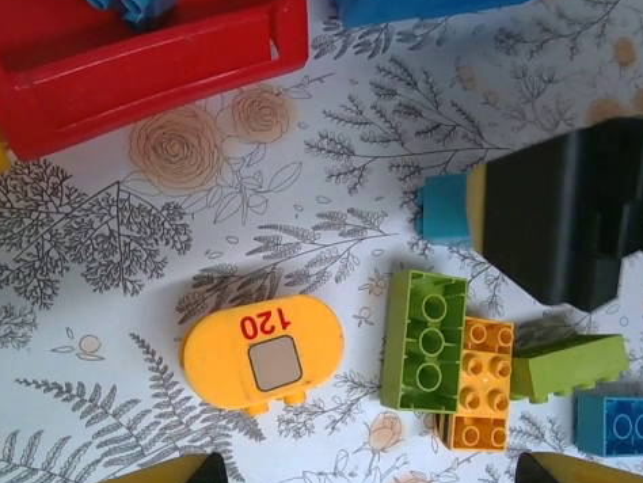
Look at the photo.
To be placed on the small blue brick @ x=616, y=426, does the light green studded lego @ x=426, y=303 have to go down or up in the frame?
down
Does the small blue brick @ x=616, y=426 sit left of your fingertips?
no
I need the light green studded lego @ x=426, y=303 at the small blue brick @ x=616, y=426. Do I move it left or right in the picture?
right
